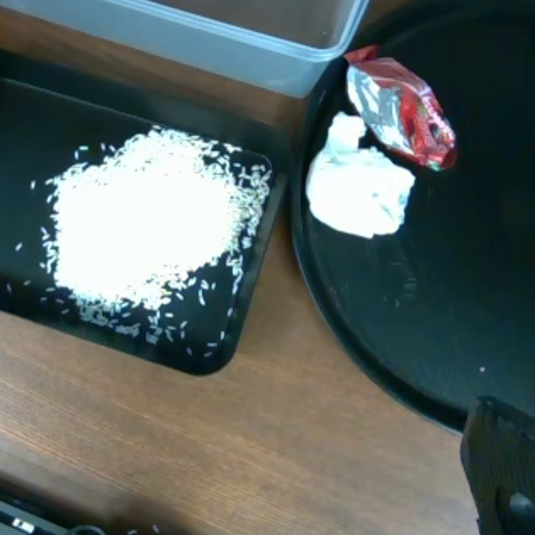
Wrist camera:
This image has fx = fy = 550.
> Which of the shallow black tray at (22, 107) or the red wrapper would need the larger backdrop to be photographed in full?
the shallow black tray
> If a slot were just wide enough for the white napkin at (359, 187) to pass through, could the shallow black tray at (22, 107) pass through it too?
no
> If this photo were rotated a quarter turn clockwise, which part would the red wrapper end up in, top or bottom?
bottom
